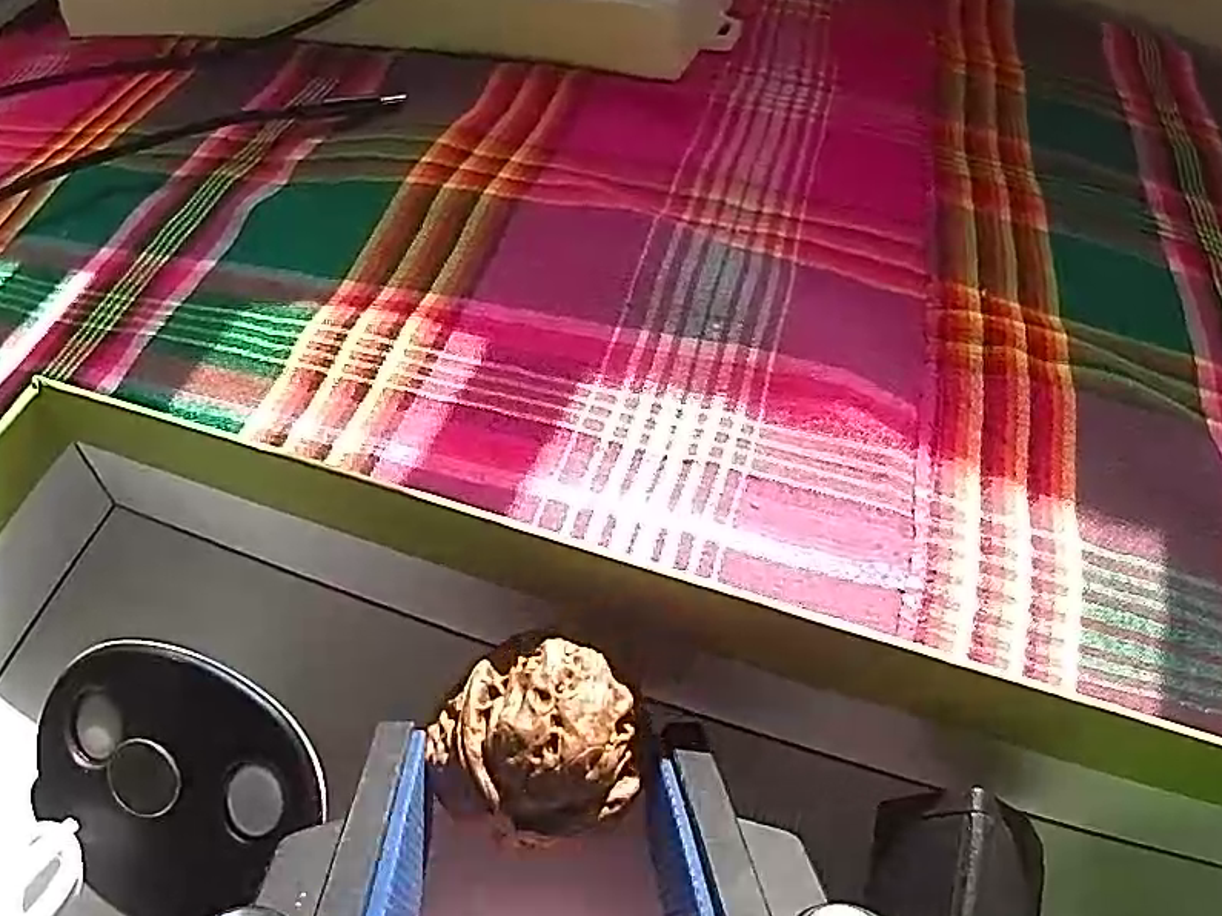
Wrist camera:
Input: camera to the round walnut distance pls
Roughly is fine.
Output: roughly 0.11 m
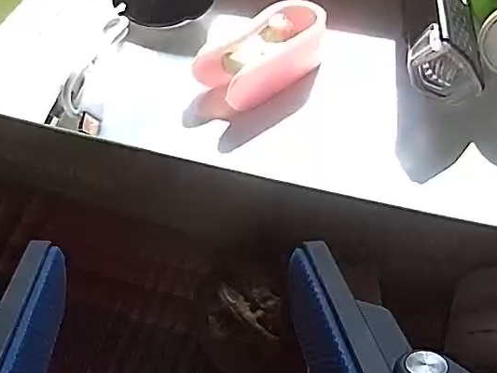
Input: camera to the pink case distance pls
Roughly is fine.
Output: roughly 0.19 m
